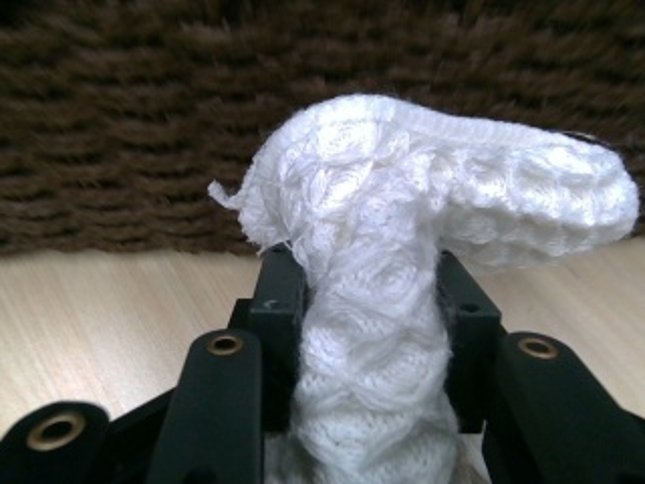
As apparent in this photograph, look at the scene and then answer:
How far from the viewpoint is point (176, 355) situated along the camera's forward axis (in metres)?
0.164

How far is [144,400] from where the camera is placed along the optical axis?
0.512 ft

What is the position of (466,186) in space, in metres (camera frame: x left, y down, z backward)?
(-0.028, -0.011, -0.086)

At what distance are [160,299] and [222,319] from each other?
0.088ft

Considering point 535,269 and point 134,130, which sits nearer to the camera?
point 134,130

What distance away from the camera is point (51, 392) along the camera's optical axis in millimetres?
155

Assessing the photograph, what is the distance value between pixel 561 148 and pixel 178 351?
142mm

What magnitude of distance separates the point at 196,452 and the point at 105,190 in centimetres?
11.2

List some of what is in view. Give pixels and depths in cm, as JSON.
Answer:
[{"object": "white cloth", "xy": [408, 202], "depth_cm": 8.1}]

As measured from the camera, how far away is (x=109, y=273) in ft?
0.582

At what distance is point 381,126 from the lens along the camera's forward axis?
0.274 feet

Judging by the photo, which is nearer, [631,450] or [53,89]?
[631,450]

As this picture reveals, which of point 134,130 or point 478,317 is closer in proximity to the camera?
point 478,317

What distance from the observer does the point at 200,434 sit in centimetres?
4.8

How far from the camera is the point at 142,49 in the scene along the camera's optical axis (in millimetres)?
95

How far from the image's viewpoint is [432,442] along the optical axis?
0.231 ft

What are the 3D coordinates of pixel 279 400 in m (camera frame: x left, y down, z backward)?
(0.007, 0.026, -0.073)

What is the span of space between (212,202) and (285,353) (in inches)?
3.29
